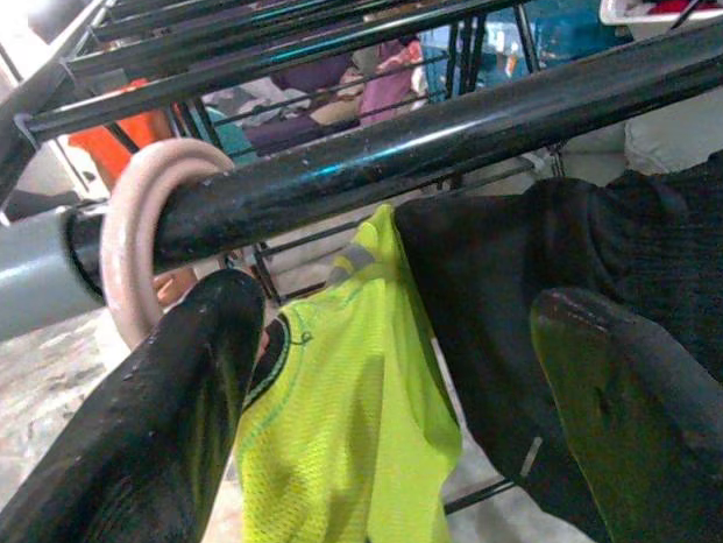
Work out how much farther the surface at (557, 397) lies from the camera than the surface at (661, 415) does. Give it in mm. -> 31
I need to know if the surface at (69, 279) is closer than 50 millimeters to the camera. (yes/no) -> no
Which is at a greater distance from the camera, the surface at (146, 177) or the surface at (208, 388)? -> surface at (146, 177)
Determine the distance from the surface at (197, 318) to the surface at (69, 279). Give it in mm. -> 31
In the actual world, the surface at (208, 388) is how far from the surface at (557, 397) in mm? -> 66
